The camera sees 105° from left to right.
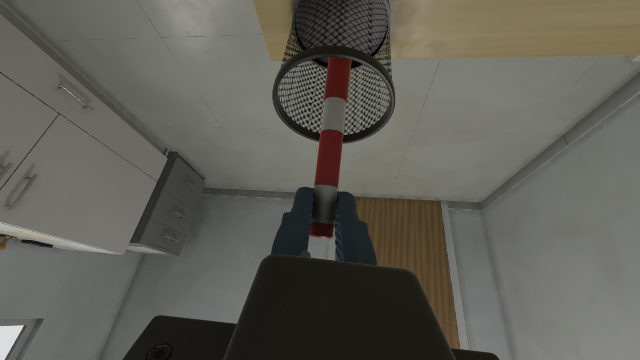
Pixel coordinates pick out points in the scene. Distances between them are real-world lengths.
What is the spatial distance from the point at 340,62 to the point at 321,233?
0.390ft

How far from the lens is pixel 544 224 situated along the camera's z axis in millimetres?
1467

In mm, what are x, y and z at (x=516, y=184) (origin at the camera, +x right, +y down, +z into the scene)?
(1363, 31, 1716)

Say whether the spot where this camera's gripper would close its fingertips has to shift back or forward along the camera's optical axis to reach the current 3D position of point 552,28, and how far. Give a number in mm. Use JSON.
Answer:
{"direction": "forward", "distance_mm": 32}

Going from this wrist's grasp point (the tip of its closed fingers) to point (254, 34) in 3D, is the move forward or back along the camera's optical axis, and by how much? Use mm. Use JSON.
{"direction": "forward", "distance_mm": 859}

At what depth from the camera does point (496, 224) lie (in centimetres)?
194.8

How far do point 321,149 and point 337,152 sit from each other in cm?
1.1

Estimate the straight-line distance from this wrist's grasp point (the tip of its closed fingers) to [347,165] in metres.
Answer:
1.71

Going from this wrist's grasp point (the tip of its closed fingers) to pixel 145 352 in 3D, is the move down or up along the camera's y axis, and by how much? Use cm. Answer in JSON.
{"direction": "down", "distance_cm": 2.1}

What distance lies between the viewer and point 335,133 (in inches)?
6.53

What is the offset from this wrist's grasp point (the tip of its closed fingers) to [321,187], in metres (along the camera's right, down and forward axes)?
(-0.002, -0.009, -0.009)

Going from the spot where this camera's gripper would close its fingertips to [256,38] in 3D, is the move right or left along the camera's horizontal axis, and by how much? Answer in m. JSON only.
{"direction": "left", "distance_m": 0.270}

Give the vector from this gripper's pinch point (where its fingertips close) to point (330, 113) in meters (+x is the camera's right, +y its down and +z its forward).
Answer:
(0.004, -0.059, 0.001)

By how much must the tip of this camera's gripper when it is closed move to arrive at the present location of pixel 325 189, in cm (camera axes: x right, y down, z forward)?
(0.0, -0.8, -1.0)

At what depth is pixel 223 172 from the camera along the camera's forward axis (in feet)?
7.14

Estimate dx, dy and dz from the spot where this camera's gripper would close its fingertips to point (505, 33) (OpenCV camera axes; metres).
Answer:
(0.152, -0.136, 0.039)

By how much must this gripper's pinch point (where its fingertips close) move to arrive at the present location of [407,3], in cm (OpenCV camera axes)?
(6.6, -15.3, 2.6)

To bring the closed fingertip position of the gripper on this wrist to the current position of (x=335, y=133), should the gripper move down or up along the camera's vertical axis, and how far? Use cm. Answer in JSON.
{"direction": "up", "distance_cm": 4.5}

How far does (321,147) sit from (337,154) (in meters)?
0.01

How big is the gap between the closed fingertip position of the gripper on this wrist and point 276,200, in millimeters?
2270
